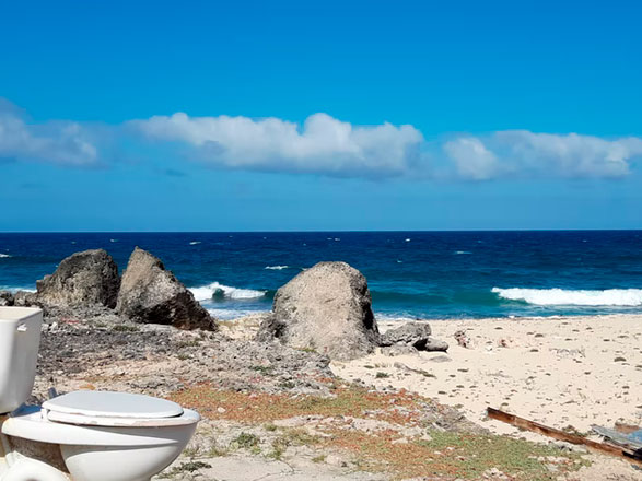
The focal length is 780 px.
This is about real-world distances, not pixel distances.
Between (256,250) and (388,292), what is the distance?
38.0 meters

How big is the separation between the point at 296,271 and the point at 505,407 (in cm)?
3599

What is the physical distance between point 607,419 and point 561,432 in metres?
1.50

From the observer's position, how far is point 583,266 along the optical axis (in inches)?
1846

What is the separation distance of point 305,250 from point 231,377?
61556mm

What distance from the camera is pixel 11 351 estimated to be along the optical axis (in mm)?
4286

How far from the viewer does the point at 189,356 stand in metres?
10.7

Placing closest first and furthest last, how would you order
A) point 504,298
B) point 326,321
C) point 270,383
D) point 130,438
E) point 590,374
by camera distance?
1. point 130,438
2. point 270,383
3. point 590,374
4. point 326,321
5. point 504,298

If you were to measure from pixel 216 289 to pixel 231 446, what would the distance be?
28.1m

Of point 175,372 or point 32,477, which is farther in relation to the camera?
point 175,372

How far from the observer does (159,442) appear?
4.22 meters

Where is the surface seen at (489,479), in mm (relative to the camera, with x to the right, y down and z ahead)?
(1287, 1827, 5865)

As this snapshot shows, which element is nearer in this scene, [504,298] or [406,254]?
[504,298]

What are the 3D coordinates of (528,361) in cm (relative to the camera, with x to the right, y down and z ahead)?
(322, 188, 1196)

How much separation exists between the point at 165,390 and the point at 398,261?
4394 centimetres

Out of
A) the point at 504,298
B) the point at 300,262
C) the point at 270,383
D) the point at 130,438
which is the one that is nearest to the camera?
the point at 130,438

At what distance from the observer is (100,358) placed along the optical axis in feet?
35.0

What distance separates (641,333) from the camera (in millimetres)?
15204

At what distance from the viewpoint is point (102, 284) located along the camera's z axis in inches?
661

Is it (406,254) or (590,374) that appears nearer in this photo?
(590,374)

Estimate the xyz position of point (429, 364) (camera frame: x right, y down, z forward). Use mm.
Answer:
(1652, 1896, 11782)

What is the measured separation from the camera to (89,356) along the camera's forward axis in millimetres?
10721

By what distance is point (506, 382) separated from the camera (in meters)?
10.4
